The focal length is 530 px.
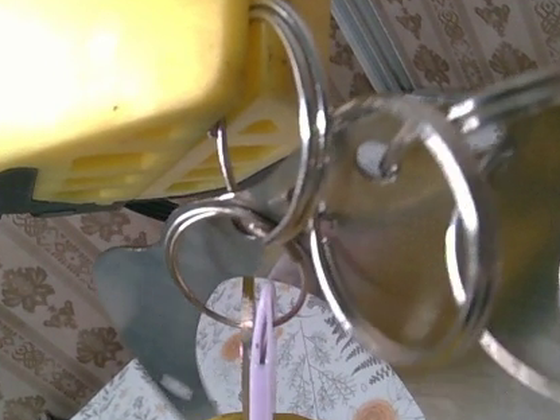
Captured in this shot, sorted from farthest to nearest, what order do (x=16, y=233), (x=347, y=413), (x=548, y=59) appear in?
1. (x=16, y=233)
2. (x=548, y=59)
3. (x=347, y=413)

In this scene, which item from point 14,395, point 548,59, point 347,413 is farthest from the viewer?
point 14,395

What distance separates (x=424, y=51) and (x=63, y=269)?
0.589 meters

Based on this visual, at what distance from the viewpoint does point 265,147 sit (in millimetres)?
71

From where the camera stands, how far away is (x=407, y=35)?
77.0cm

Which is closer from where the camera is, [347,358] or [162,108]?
[162,108]

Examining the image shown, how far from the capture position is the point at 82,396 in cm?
75.5

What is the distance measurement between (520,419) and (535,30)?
0.422 metres

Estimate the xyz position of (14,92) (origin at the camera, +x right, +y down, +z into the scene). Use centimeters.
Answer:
(-3.1, -1.4, 5.9)

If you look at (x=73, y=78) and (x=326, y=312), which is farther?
(x=326, y=312)

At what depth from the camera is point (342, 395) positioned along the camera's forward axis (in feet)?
1.550

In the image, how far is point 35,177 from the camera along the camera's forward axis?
0.224 feet

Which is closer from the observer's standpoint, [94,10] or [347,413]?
[94,10]

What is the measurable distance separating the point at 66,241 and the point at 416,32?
0.559 m

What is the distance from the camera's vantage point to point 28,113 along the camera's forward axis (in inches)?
2.34

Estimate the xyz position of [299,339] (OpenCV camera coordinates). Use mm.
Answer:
(20, 138, 554)

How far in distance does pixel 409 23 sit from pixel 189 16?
2.492 ft

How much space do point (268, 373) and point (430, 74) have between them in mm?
792

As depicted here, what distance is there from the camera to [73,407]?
29.62 inches

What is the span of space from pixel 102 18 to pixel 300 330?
532mm

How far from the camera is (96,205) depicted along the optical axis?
0.096 metres

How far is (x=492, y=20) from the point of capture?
630 millimetres

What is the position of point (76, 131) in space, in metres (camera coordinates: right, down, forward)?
(-0.023, -0.009, 0.058)
